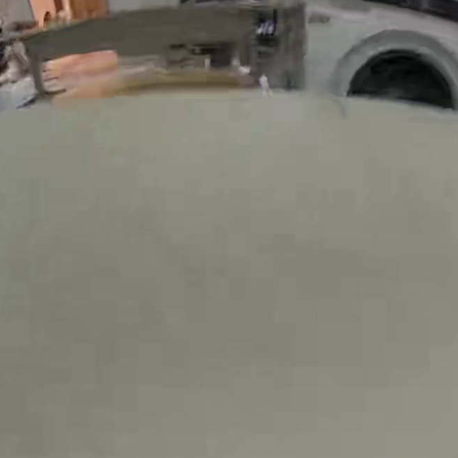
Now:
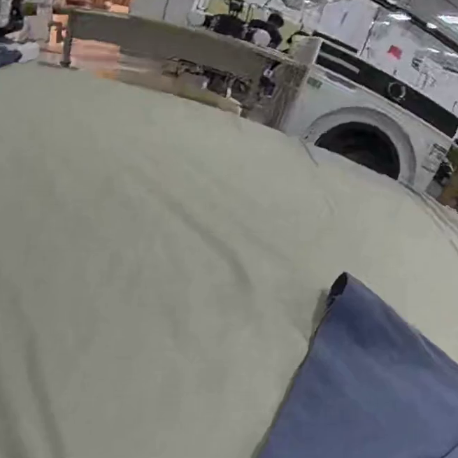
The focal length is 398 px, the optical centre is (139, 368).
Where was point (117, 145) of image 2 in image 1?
[7, 237]
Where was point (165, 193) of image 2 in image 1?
[54, 352]
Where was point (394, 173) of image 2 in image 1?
[449, 100]
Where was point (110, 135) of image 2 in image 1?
[5, 217]
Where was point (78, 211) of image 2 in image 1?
out of view
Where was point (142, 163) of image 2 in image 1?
[35, 271]
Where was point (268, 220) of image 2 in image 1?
[297, 330]
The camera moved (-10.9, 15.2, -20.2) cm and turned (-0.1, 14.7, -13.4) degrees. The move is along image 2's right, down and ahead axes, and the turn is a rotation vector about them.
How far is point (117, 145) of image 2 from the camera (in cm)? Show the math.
Same point in image 1: (7, 237)
Lens distortion: too large to triangulate
Depth by eye ≈ 44.2 cm
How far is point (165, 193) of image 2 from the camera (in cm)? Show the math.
Same point in image 1: (54, 352)
Lens distortion: too large to triangulate
Depth by eye ≈ 37.3 cm
